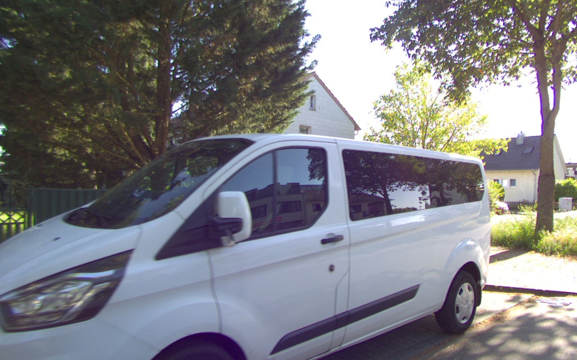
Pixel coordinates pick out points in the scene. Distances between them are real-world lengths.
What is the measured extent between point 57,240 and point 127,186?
27.1 inches

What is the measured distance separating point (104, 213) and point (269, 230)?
1.30 meters

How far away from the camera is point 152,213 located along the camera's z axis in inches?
91.1

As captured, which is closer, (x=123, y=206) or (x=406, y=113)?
(x=123, y=206)

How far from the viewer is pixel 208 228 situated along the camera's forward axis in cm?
418

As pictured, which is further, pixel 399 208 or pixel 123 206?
pixel 399 208

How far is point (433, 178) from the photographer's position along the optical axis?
3.96 metres

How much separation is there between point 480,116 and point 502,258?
21.2 meters

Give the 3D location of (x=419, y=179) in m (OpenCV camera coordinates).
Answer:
(1.24, 0.00, 3.64)

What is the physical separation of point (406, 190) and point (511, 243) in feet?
26.9

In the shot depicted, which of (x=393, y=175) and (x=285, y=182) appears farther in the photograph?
(x=393, y=175)

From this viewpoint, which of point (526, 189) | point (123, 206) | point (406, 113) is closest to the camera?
point (123, 206)

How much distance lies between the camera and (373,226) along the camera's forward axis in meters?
3.19

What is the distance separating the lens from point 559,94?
10.3m

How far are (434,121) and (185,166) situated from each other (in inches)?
969

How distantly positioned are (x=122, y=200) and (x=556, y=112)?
11.7 meters

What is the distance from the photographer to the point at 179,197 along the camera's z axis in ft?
7.64

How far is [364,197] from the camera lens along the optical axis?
314cm

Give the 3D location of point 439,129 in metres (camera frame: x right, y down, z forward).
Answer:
(9.39, -3.01, 24.00)

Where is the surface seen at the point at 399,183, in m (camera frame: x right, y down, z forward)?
(1.00, 0.03, 3.47)

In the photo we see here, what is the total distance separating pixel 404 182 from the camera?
349 cm

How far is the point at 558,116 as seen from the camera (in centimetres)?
1061

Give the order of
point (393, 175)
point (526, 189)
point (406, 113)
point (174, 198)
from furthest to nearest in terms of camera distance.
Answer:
1. point (526, 189)
2. point (406, 113)
3. point (393, 175)
4. point (174, 198)
